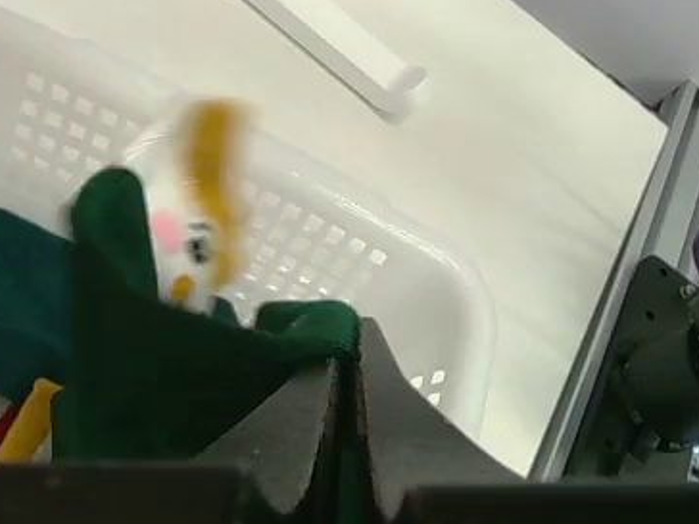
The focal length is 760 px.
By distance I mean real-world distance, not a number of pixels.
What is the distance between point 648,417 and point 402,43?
287 mm

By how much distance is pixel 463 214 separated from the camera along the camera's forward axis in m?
0.471

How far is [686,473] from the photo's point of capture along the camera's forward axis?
17.25 inches

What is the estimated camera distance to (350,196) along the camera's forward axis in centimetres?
31.2

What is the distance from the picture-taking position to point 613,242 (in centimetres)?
51.6

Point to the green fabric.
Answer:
[158, 354]

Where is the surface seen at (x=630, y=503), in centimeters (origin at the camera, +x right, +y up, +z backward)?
(1.3, -1.1, -3.4)

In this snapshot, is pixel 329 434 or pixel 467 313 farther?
pixel 467 313

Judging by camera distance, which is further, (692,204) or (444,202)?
(692,204)

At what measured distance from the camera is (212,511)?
0.036 m

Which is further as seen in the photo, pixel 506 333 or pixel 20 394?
pixel 506 333

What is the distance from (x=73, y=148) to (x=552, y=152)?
33.7 cm

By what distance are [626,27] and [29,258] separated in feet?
1.692

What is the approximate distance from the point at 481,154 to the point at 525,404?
0.549 ft

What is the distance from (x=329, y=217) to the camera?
1.031 ft

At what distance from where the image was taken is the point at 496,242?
1.549 feet

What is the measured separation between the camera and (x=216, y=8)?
462 millimetres

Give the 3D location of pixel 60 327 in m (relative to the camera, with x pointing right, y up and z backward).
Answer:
(-0.125, -0.028, -0.327)
